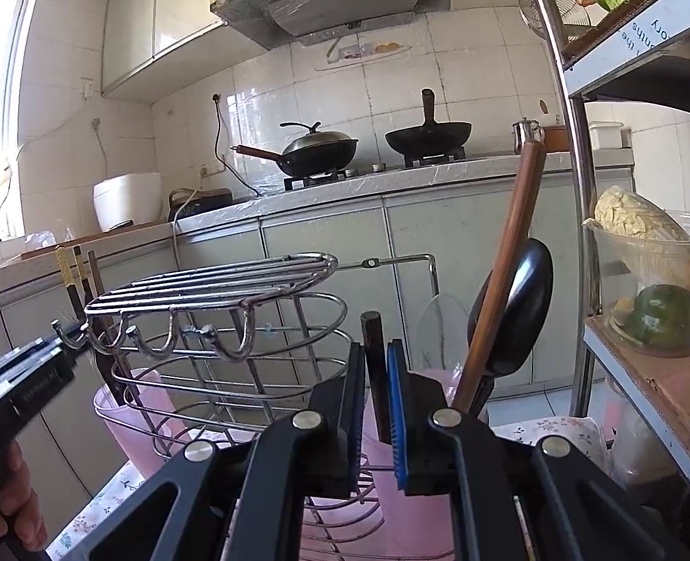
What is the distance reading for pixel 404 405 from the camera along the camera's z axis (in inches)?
3.54

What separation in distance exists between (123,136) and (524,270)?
2036mm

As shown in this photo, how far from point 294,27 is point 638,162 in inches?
58.10

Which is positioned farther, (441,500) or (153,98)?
(153,98)

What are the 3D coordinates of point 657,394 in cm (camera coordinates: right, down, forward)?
(33.3, 13.1, 25.1)

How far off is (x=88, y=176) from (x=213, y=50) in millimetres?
834

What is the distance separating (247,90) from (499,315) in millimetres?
1825

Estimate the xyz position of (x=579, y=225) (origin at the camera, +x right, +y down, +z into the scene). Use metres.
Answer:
(0.365, -0.084, 0.456)

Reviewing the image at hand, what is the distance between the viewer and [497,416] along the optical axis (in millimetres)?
1014

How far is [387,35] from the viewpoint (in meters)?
1.321

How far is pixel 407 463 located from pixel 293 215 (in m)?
1.027

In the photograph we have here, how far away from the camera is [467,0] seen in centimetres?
111.0

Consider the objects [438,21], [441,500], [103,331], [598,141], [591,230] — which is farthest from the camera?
[438,21]

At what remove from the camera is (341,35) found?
1.355m

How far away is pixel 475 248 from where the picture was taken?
94.9 centimetres

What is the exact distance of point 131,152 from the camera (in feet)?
5.175

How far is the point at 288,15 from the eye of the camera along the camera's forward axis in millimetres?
1162

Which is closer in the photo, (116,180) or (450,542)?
(450,542)

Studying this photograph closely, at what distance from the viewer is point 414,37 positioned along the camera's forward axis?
51.03 inches

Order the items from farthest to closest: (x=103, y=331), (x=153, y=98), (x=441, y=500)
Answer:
1. (x=153, y=98)
2. (x=103, y=331)
3. (x=441, y=500)

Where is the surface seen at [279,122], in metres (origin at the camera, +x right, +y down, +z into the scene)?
(-0.331, -0.755, 1.556)

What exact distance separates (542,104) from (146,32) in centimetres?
180.6

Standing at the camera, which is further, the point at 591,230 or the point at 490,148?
the point at 490,148
